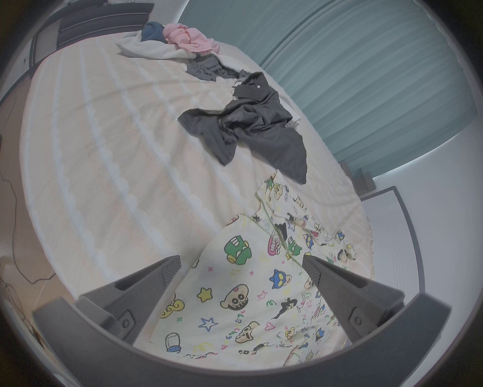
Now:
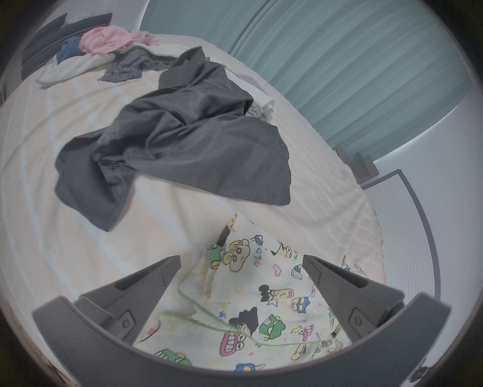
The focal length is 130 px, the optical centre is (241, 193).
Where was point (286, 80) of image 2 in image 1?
[306, 97]
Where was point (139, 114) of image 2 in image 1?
[248, 113]
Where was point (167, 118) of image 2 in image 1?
[260, 119]
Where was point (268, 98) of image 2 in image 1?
[297, 115]
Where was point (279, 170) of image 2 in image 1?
[301, 162]
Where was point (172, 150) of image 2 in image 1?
[259, 135]
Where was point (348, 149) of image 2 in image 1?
[351, 164]
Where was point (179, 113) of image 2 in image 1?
[264, 118]
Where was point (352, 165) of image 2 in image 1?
[353, 179]
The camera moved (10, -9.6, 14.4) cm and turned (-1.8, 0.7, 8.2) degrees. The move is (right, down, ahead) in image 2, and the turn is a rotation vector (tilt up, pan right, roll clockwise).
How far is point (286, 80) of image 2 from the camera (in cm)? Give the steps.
In image 1: (306, 97)
Lens distortion: too large to triangulate
Estimated depth ≈ 87.1 cm
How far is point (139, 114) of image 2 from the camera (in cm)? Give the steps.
In image 1: (248, 113)
Lens distortion: too large to triangulate
Estimated depth ≈ 10.7 cm
